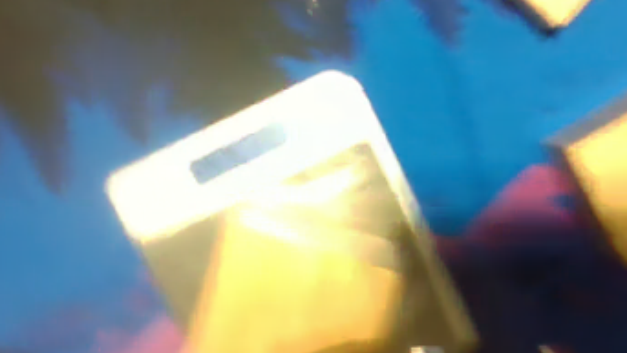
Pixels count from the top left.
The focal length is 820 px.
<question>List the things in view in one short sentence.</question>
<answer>There is a blurry white-rimmed object with a slot, some yellow shapes, and a blue and pink background with dark jagged shapes.</answer>
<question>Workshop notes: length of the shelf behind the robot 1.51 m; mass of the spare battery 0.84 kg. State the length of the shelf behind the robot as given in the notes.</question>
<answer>1.51 m</answer>
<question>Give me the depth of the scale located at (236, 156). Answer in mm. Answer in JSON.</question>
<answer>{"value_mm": 327}</answer>
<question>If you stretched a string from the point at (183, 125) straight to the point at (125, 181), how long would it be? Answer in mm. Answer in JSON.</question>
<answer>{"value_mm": 32}</answer>
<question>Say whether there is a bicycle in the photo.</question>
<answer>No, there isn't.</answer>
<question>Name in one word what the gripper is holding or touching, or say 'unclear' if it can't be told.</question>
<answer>Unclear</answer>
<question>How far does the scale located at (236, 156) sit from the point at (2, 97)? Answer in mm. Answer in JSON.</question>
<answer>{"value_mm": 98}</answer>
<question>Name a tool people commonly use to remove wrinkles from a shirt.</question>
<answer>A clothes iron</answer>
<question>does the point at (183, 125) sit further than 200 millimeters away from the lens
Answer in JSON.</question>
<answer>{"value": true}</answer>
